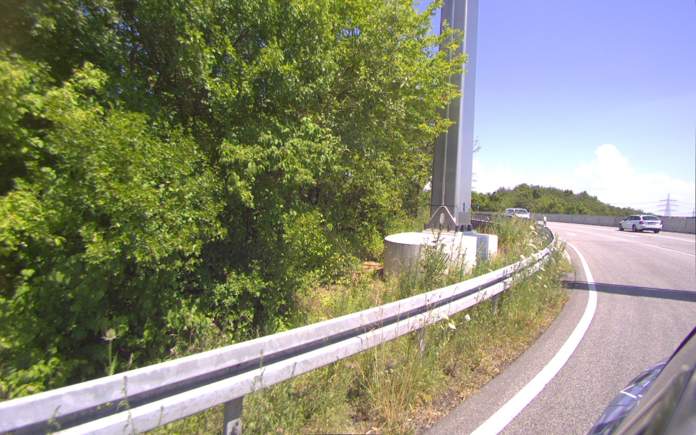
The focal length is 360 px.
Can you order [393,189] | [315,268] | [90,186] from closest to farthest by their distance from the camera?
[90,186]
[315,268]
[393,189]

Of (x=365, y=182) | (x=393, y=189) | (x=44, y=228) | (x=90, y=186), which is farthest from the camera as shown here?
(x=393, y=189)

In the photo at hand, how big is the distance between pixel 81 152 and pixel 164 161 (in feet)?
3.41

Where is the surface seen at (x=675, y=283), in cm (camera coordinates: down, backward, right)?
(151, -808, 747)

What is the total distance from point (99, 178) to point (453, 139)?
8004 millimetres

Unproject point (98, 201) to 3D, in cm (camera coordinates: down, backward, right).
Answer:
(-9, -272, -185)

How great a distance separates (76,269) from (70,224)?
374 mm

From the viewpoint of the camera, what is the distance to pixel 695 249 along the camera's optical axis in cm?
1543

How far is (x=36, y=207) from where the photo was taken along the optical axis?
268cm

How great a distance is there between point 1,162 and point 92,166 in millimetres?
1478

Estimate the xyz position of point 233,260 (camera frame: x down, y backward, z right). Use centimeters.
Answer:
(60, -481, -146)

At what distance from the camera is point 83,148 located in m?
2.52

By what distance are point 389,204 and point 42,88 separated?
12.2m

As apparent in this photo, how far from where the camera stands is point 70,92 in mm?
3713

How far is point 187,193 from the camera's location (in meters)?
3.65

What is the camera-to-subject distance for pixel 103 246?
2.60 m

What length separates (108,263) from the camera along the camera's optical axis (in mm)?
2693

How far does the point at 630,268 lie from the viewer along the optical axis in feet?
33.2

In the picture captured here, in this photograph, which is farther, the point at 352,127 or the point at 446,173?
the point at 446,173

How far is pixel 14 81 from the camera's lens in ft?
8.78

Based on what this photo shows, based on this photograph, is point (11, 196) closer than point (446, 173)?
Yes

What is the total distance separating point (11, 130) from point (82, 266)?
3.72 feet
